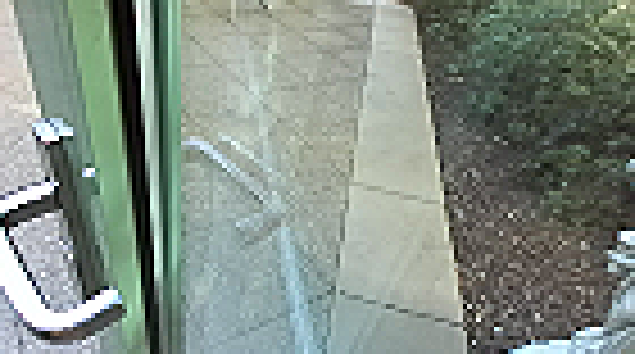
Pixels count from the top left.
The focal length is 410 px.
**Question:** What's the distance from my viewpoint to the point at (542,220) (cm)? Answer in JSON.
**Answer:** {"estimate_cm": 176}

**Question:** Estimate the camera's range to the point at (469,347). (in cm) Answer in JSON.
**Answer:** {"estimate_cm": 128}

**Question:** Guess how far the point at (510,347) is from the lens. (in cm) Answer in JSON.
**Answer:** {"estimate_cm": 130}

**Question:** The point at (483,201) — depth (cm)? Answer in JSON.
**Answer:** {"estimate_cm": 182}

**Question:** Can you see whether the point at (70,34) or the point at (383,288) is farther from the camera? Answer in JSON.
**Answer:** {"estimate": "point at (383,288)"}

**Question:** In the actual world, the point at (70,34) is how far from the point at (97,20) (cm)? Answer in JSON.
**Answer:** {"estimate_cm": 3}

